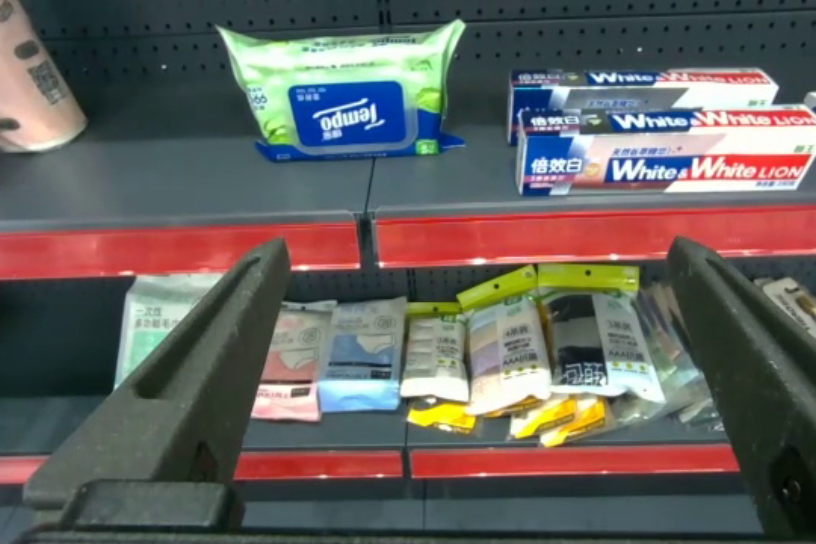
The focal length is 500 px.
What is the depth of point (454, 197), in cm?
39.5
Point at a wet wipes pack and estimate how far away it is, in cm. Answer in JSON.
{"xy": [345, 91], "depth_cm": 40.2}
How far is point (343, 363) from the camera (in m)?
0.738
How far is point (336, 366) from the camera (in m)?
0.735
